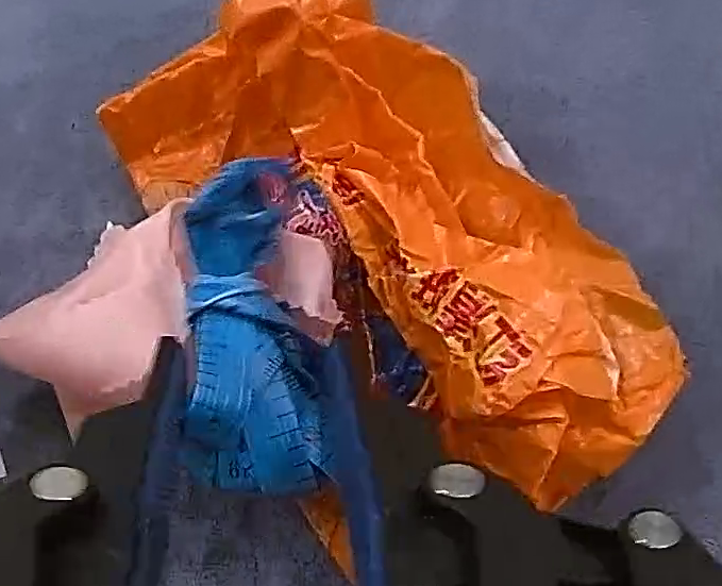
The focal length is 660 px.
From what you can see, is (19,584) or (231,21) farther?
(231,21)

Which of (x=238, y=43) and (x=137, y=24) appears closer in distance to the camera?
(x=238, y=43)

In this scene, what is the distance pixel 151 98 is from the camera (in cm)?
15.5

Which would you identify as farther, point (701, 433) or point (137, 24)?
point (137, 24)

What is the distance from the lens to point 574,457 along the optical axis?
11.1 cm

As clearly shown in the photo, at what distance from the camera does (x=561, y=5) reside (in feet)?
0.563

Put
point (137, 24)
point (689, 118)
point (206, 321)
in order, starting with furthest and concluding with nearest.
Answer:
point (137, 24) > point (689, 118) > point (206, 321)

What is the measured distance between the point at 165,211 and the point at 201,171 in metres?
0.016

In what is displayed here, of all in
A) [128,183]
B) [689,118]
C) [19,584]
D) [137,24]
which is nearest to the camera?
[19,584]

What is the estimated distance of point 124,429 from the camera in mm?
89

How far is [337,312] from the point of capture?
0.437ft

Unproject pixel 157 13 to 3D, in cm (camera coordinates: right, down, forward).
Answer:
(-6.6, -9.2, 19.7)

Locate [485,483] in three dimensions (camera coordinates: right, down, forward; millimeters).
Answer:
(17, 25, 83)

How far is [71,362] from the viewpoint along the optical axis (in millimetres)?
132

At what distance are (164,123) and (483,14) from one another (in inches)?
3.75

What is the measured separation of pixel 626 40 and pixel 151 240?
0.452 ft

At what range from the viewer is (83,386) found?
0.134m

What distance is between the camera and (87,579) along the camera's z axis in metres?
0.065

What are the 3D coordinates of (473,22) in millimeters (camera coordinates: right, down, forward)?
(34, -75, 174)

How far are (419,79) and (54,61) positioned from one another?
0.136m

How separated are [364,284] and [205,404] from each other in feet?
0.143

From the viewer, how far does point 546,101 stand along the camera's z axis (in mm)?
163

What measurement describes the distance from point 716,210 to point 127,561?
0.481ft
